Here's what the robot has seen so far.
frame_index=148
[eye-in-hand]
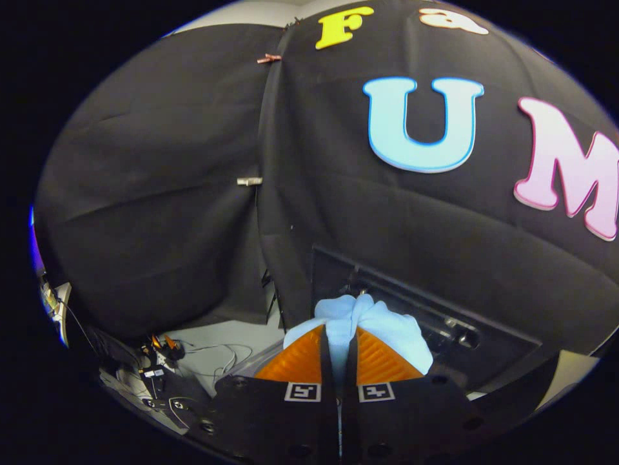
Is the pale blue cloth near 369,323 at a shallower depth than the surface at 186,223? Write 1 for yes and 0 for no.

1

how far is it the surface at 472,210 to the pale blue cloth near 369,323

0.432 metres.

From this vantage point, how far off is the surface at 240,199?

0.890 metres.

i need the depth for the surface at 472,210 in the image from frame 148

0.376 metres.

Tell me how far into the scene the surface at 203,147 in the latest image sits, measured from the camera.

0.698 metres.

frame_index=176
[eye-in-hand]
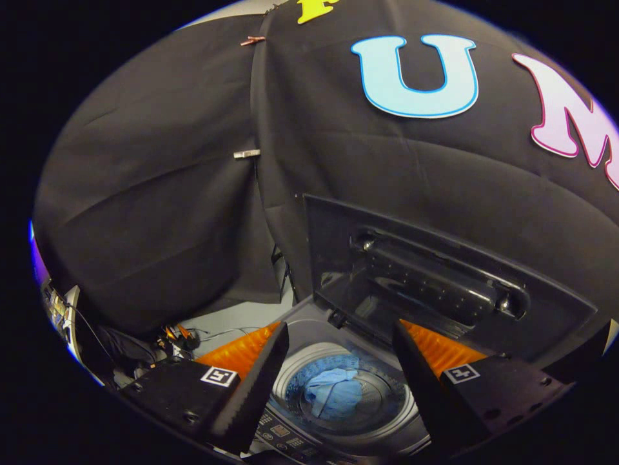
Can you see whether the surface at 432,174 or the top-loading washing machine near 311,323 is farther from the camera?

The surface at 432,174.

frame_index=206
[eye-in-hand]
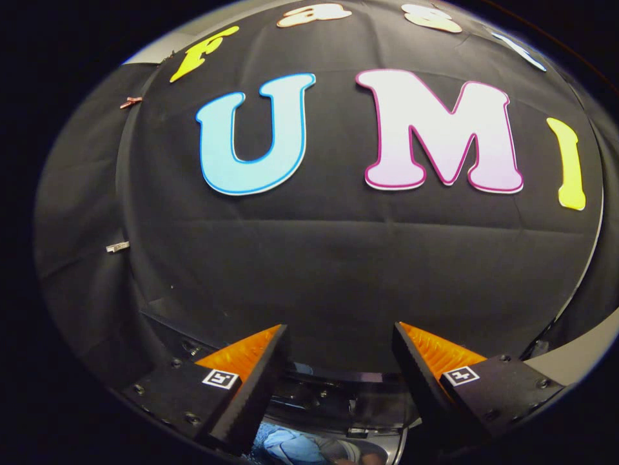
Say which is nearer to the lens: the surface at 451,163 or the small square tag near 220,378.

The small square tag near 220,378.

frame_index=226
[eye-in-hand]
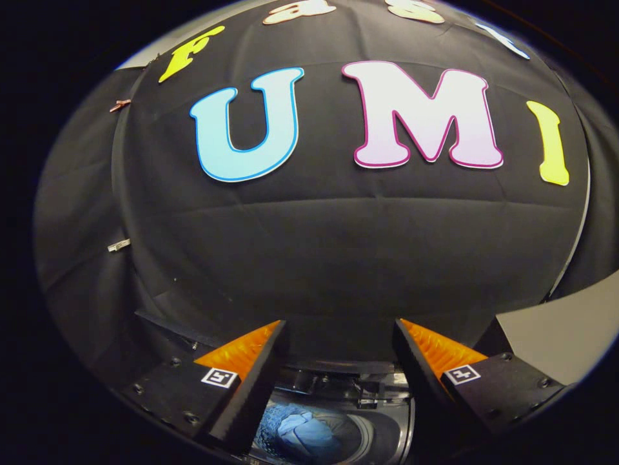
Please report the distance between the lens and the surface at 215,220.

0.528 metres.

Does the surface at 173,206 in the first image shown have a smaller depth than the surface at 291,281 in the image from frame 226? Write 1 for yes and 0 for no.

0

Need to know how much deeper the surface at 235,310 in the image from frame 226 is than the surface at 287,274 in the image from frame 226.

0.112 metres.

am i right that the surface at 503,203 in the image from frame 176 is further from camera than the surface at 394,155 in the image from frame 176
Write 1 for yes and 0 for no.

0

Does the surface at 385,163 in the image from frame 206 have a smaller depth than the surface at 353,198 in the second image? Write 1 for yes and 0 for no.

1

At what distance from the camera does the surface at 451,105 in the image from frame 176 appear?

0.281 metres.

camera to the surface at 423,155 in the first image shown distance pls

0.428 metres.

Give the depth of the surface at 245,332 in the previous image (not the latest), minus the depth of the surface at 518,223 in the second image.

0.303 metres.

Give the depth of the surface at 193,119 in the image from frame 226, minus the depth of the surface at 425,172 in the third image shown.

0.111 metres.

